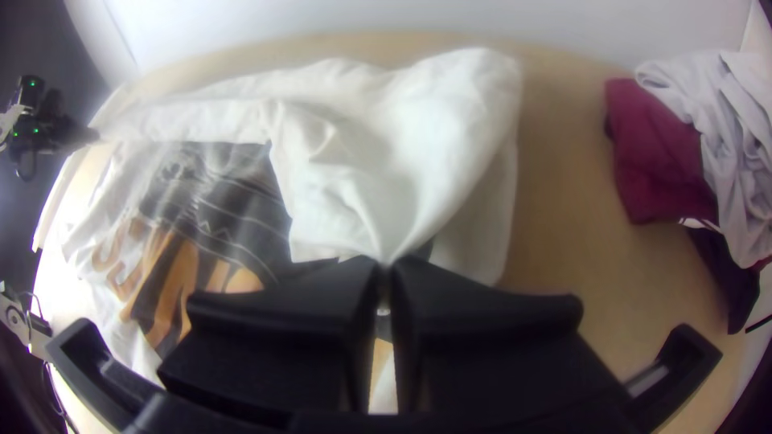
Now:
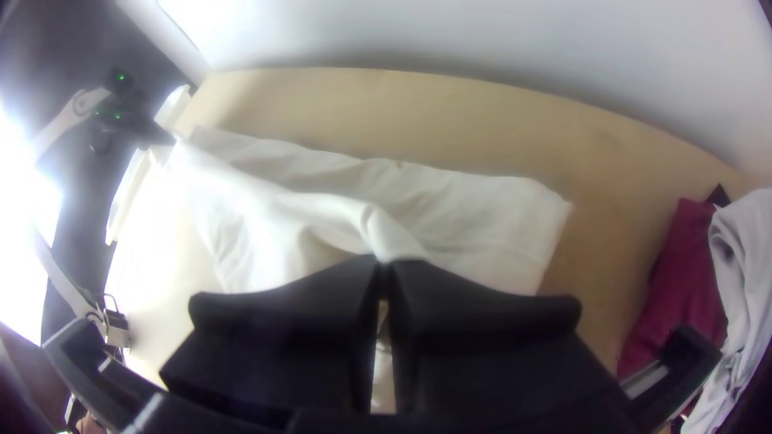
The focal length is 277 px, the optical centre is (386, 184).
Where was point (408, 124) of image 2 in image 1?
[358, 59]
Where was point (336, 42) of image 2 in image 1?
[278, 34]
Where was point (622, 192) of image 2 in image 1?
[553, 84]
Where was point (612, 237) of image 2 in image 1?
[558, 108]
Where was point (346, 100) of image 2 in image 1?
[297, 55]
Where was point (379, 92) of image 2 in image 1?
[328, 46]
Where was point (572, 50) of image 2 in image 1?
[489, 17]
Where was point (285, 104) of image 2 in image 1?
[234, 68]
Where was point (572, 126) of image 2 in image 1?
[499, 51]
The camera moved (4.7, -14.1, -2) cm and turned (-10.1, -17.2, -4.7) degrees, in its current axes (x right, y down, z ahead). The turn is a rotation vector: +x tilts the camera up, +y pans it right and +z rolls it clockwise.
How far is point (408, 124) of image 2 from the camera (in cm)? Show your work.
Same point in image 1: (358, 59)
Lens distortion: too large to triangulate
Depth by eye ≈ 30.0 cm
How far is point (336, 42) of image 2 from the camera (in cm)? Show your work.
Same point in image 1: (278, 34)
Lens distortion: too large to triangulate
Depth by eye ≈ 50.7 cm
